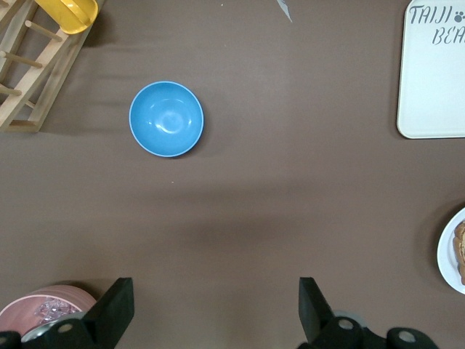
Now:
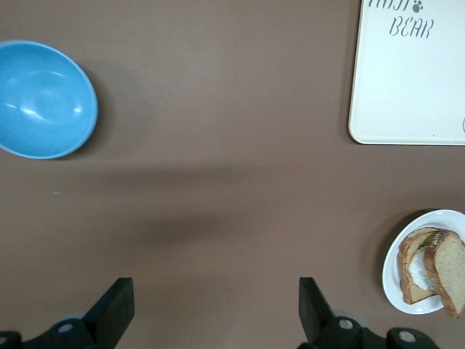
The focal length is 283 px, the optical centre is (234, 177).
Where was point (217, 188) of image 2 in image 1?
[286, 178]
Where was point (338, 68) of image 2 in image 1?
[385, 77]
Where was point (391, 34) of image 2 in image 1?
[434, 43]
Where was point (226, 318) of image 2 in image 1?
[294, 285]
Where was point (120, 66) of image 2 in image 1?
[215, 91]
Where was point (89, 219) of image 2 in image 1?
[193, 201]
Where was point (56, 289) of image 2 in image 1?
[170, 251]
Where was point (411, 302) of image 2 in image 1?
out of view
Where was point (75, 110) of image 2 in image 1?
[187, 123]
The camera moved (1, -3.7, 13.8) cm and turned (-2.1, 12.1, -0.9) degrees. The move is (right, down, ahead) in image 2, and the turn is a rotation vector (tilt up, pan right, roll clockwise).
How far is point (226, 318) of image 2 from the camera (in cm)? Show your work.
Match in image 1: (294, 285)
Lens distortion: small
Without the rotation = (294, 285) rotated by (2.1, -12.1, 0.9) degrees = (231, 272)
Shift in y = 272 - 318 = -46 px
Pixels from centre = 272 - 177 = 95 px
Depth = (focal length * move down - pixels from centre * move ahead) / shift = (283 * (-3.7) - 95 * 13.8) / (-46) = (-1047.1 - 1311) / (-46) = -2358.1 / (-46) = 51.3 cm
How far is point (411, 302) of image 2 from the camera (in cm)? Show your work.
Match in image 1: out of view, so can't triangulate
Depth by eye: about 54.3 cm
